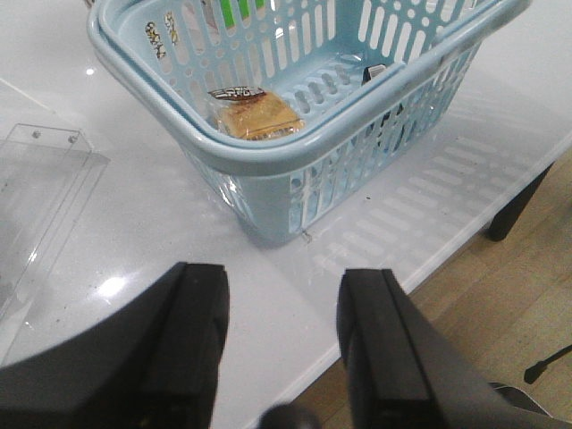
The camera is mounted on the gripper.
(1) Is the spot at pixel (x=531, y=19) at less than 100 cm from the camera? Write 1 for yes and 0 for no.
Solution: 1
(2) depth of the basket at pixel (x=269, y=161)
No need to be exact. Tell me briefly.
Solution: The depth is 25 cm.
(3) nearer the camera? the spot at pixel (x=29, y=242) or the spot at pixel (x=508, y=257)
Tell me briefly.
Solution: The spot at pixel (x=29, y=242) is closer to the camera.
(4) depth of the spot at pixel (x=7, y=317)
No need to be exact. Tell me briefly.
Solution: Estimated at 40 cm.
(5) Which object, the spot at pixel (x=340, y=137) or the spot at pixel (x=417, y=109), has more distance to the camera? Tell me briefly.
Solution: Probably the spot at pixel (x=417, y=109).
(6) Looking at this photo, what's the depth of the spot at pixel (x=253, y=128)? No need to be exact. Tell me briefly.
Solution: The spot at pixel (x=253, y=128) sits about 43 cm away.
